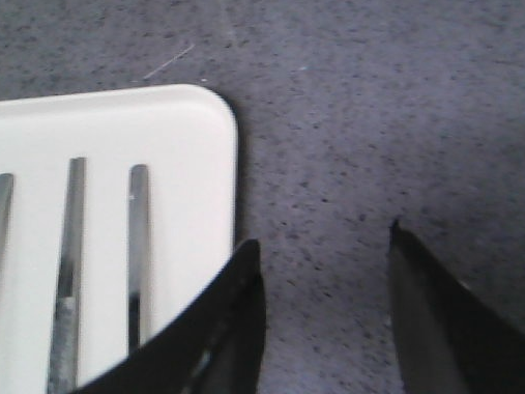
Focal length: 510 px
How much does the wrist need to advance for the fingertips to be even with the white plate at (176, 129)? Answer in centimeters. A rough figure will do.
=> ~17cm.
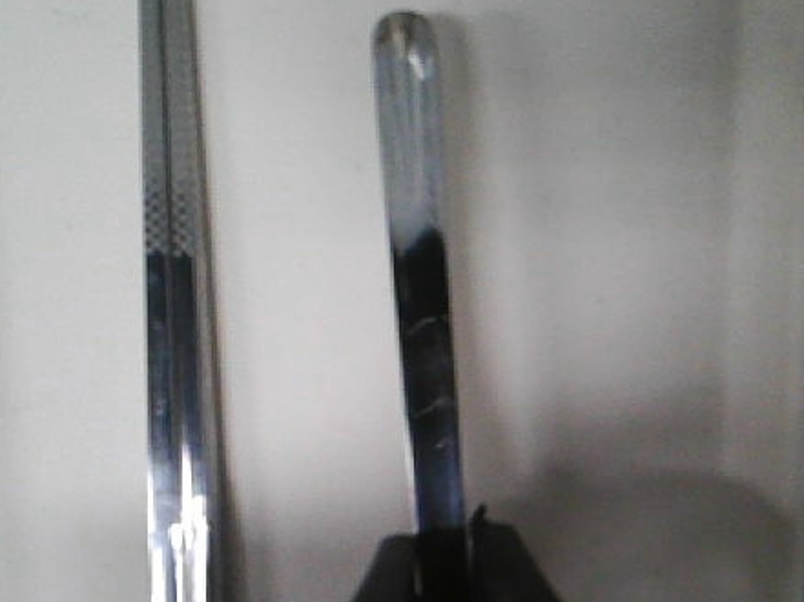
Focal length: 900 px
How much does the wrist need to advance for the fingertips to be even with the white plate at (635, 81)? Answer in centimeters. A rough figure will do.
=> ~4cm.
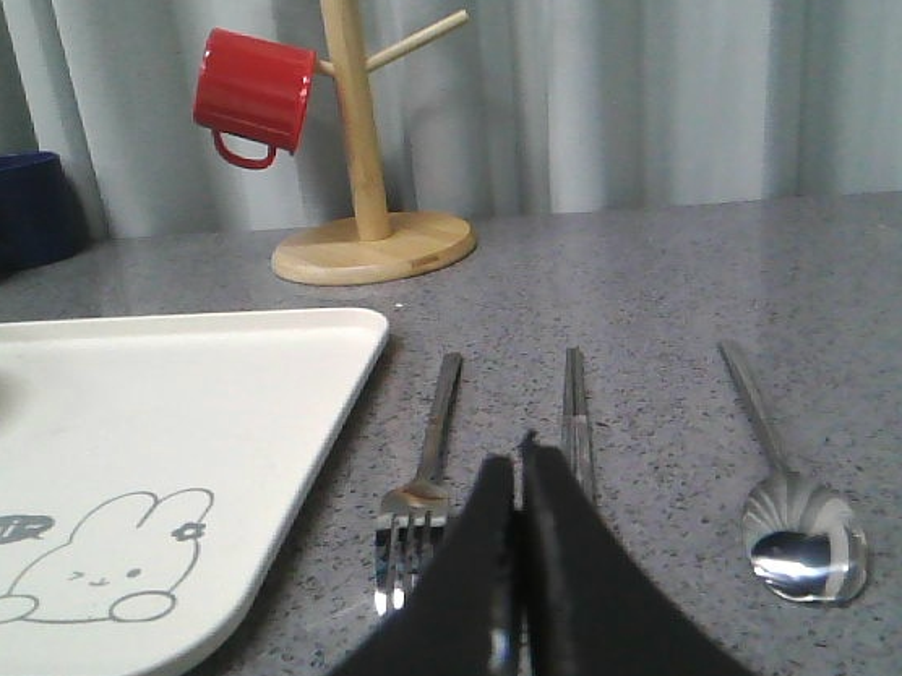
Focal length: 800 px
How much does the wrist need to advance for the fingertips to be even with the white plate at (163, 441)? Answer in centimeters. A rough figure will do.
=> ~21cm.
